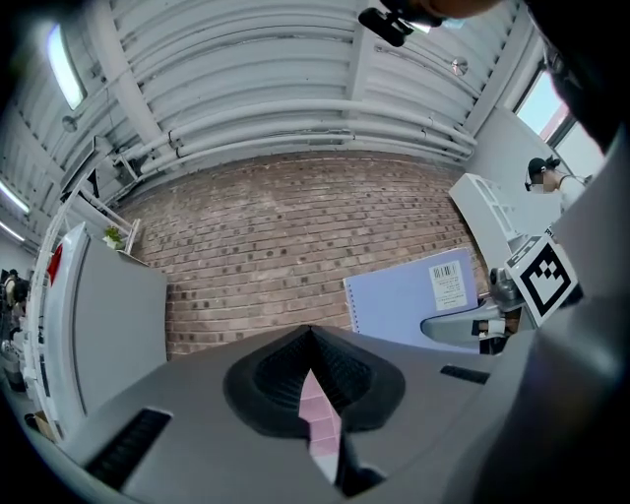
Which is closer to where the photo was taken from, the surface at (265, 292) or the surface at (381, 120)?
the surface at (265, 292)
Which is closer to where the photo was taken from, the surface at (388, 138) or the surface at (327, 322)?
the surface at (327, 322)
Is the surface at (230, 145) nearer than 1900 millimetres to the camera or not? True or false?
true
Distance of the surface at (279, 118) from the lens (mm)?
about 920 millimetres
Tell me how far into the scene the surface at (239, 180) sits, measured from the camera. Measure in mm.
about 1033 millimetres
